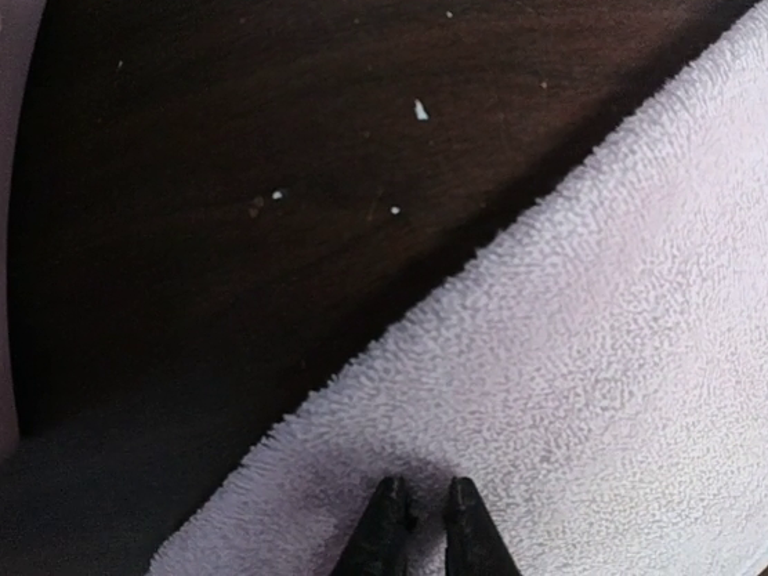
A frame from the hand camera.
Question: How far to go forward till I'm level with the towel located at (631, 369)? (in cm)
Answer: The towel located at (631, 369) is 1.5 cm ahead.

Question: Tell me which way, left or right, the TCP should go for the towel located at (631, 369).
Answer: Right, no doubt.

